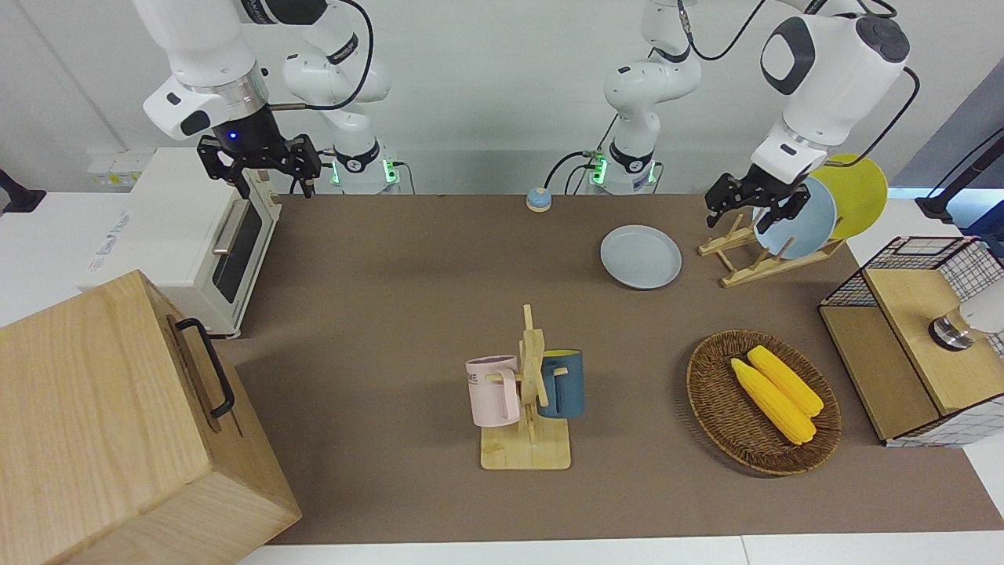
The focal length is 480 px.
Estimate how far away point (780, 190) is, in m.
0.726
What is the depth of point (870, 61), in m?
0.563
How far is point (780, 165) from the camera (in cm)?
65.3
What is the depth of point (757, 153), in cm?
66.7
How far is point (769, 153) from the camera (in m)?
0.660
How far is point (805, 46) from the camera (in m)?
0.623
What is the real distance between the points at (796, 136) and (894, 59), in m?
0.126
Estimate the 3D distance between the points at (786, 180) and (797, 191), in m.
0.145
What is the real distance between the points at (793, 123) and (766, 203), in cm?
16.2
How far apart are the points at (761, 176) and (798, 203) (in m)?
0.108
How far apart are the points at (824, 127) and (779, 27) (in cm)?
15.6
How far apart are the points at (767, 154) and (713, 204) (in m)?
0.139
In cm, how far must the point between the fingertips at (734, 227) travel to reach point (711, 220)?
5.4
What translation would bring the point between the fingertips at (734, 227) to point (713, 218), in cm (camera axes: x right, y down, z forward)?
-4.9, -1.2, -2.5
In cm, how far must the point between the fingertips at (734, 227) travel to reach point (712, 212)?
6.0
